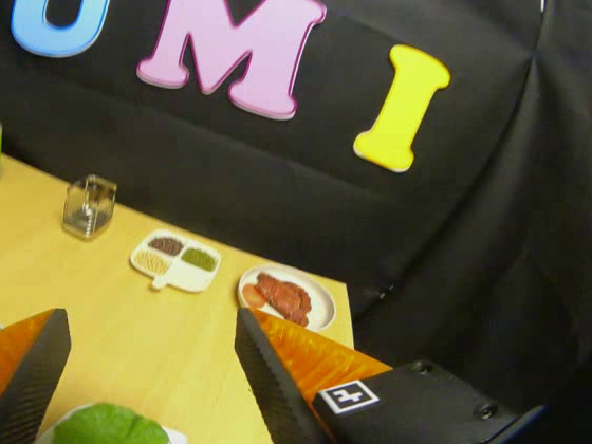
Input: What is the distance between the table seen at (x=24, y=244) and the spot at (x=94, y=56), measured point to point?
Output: About 50.1 centimetres.
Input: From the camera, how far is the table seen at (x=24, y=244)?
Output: About 47.5 centimetres.
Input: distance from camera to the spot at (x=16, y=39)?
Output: About 52.7 centimetres.
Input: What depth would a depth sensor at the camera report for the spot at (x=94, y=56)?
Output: About 58.3 centimetres.
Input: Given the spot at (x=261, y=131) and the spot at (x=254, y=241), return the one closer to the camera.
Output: The spot at (x=261, y=131).
